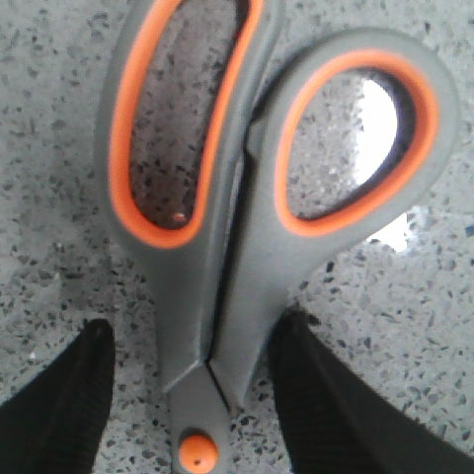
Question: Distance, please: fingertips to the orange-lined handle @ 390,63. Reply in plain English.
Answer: The orange-lined handle @ 390,63 sits 3.1 inches from the gripper's fingertips.

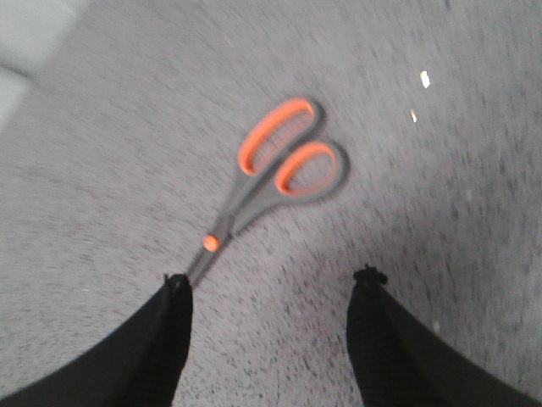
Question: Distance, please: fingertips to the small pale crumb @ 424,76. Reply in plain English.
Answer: The small pale crumb @ 424,76 sits 7.5 inches from the gripper's fingertips.

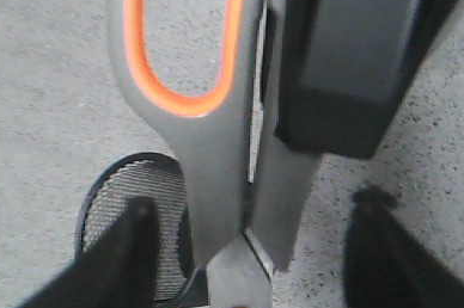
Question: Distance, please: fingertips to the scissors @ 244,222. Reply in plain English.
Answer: The scissors @ 244,222 sits 0.6 inches from the gripper's fingertips.

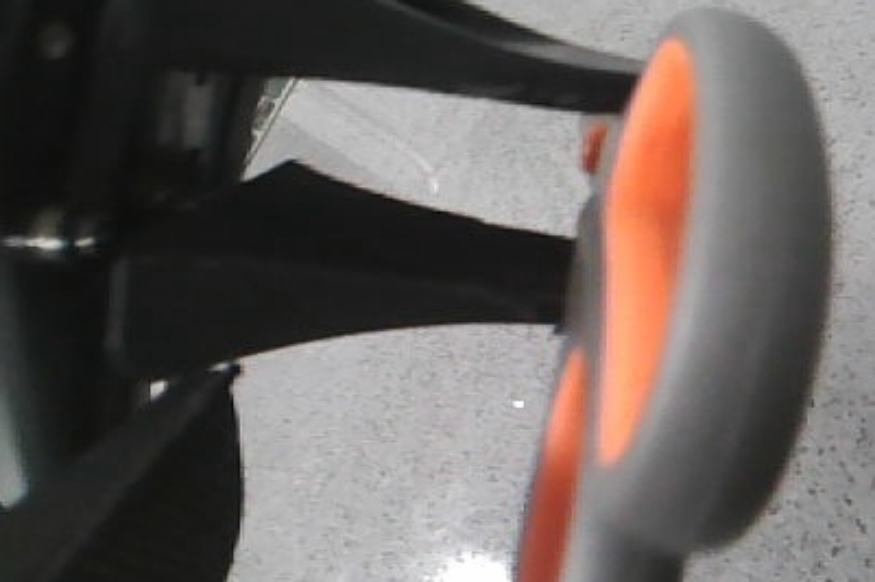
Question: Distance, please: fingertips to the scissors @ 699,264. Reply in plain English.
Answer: The scissors @ 699,264 sits 1.9 inches from the gripper's fingertips.

